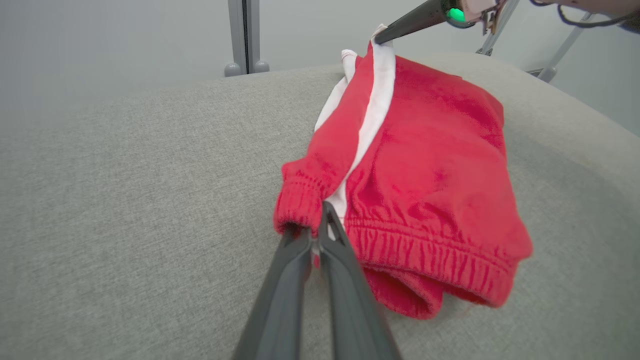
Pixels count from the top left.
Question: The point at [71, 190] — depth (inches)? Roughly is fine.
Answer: 6

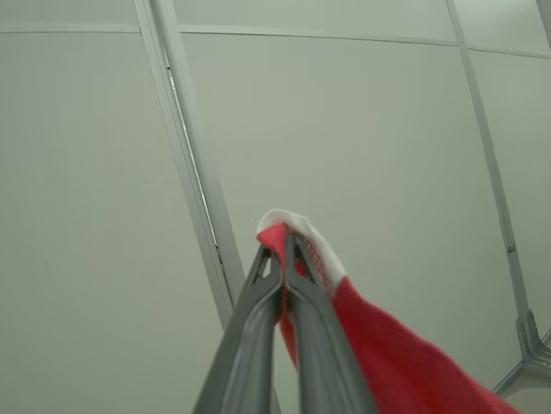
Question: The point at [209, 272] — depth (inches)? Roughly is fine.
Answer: 19

